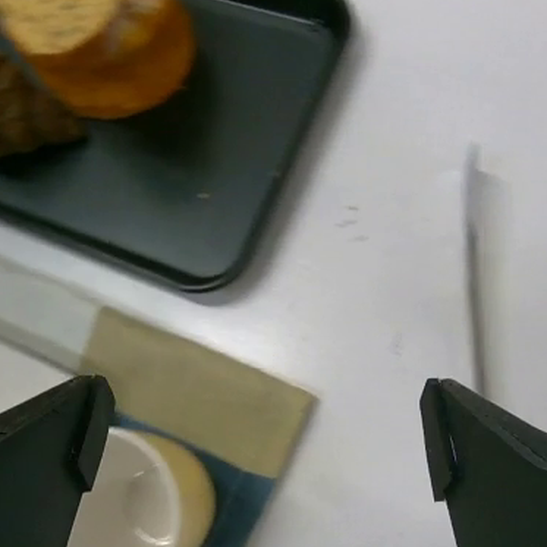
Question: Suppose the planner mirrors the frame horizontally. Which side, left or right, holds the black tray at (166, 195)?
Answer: Right

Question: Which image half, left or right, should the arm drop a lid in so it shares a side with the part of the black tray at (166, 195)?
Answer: Left

